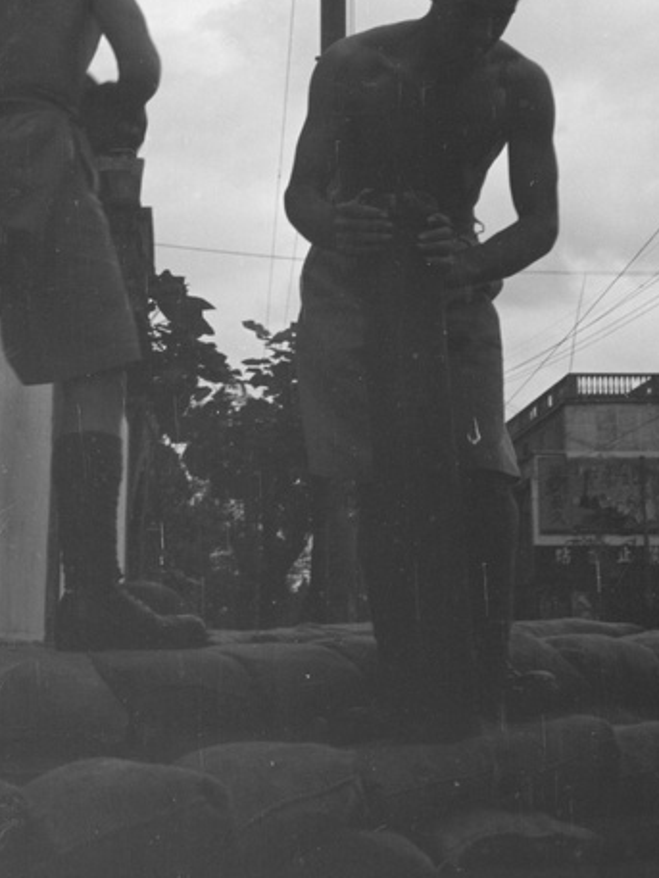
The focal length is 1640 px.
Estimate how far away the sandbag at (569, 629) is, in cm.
275.0
